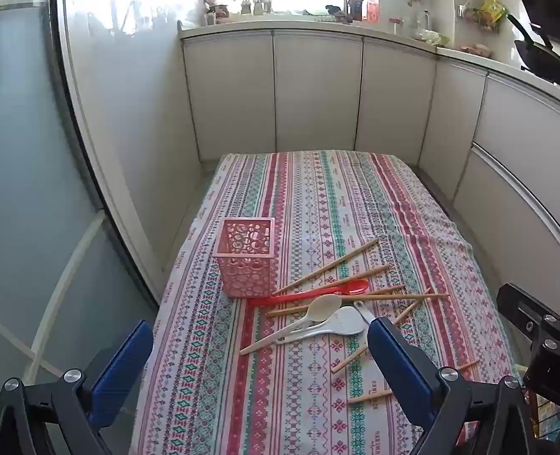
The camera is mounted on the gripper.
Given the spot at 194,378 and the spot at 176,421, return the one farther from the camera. the spot at 194,378
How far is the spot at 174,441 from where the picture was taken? 21.0 cm
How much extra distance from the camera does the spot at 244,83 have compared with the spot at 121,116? 49.9 cm
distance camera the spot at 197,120 115.4 cm
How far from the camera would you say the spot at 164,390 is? 26.1 cm
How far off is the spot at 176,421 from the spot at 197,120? 123.2 cm
